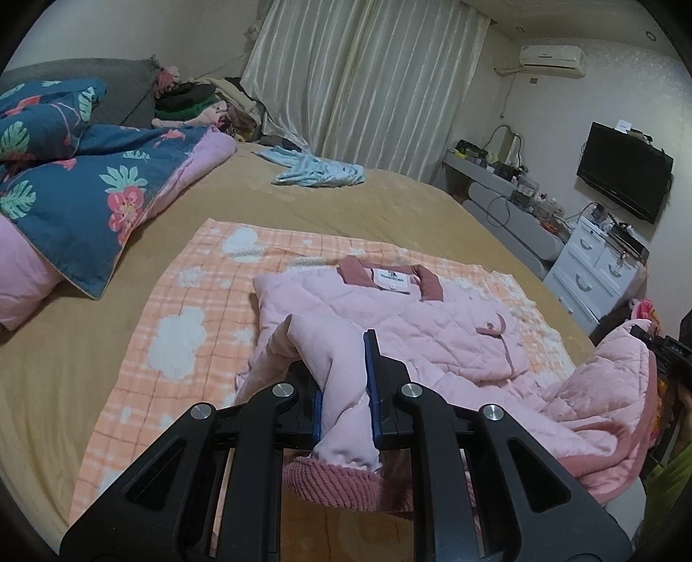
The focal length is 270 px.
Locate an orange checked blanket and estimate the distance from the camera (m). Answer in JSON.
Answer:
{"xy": [182, 303], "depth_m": 0.404}

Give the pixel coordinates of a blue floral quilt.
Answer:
[78, 182]

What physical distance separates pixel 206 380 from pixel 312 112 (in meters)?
2.590

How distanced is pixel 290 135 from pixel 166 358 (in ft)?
7.906

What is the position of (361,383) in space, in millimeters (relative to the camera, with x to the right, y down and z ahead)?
(5, 35, 83)

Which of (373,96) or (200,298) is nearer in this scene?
(200,298)

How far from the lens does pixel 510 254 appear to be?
3.470 feet

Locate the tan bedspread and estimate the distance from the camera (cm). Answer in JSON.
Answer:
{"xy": [389, 208], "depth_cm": 106.1}

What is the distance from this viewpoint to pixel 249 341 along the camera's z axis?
384mm

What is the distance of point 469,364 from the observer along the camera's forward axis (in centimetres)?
37.1

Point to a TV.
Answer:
(623, 169)

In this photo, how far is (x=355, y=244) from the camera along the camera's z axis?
0.709 meters

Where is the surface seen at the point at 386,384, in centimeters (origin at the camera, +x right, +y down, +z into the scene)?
(1.4, 3.6, 8.2)

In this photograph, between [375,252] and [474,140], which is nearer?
[375,252]

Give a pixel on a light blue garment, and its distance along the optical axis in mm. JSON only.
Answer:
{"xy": [320, 173], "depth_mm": 1095}

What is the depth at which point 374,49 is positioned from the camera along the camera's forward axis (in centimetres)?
188.1

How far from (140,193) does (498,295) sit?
978 mm

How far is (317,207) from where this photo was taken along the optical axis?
2.860 ft

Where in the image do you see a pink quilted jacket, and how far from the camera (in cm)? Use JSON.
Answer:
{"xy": [454, 337], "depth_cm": 39.7}

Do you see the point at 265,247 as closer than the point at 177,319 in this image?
No

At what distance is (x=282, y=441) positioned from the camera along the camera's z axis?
0.063 meters

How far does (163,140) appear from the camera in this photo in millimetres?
741

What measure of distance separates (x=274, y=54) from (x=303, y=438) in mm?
2810
